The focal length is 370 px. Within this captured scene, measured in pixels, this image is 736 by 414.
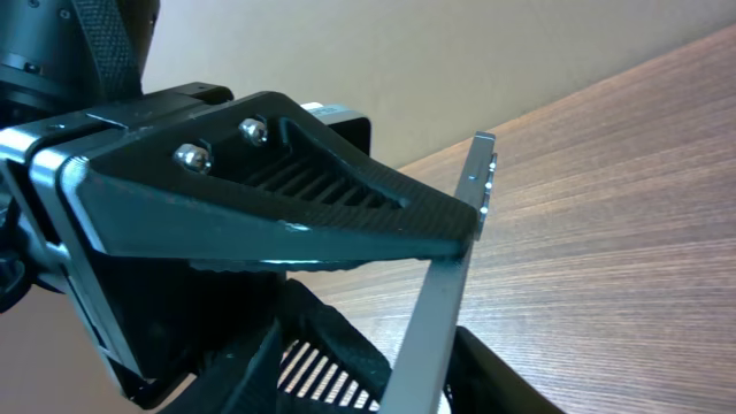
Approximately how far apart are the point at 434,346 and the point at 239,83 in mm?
656

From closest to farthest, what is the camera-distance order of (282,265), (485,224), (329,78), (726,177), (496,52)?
(282,265) < (726,177) < (485,224) < (496,52) < (329,78)

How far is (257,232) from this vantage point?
7.3cm

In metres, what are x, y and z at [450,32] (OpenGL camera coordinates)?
(0.101, 0.203, -0.435)

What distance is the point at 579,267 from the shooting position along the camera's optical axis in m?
0.278

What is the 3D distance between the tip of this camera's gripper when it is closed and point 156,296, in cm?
5.9

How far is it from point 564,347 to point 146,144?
27.0 centimetres

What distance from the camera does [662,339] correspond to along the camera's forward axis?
0.693 feet

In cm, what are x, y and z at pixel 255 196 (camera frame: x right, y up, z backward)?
(-2.2, 0.2, -7.5)

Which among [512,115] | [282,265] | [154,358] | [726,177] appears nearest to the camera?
[282,265]

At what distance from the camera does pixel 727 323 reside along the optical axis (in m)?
0.197

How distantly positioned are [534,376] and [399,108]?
40.0 cm

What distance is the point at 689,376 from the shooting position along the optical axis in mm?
193

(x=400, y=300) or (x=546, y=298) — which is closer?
(x=546, y=298)

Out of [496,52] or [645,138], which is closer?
[645,138]

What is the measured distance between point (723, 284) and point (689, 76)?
21.4 centimetres

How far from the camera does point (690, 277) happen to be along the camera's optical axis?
0.728 feet

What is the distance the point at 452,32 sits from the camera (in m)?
0.434

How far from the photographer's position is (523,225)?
1.138ft

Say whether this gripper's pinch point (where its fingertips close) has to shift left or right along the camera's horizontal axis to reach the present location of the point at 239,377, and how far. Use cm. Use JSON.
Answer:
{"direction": "left", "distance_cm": 2.2}

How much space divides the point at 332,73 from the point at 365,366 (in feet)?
1.597

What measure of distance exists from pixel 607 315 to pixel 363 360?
0.638ft

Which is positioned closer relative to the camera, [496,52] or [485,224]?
[485,224]

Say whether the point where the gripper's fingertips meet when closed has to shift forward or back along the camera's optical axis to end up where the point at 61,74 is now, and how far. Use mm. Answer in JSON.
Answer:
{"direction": "forward", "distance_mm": 37}

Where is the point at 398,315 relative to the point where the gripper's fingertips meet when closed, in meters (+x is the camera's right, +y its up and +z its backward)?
(0.036, -0.079, -0.293)

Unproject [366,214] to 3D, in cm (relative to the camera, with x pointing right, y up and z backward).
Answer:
(0.0, -0.2, -7.6)

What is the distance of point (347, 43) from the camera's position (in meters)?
0.496
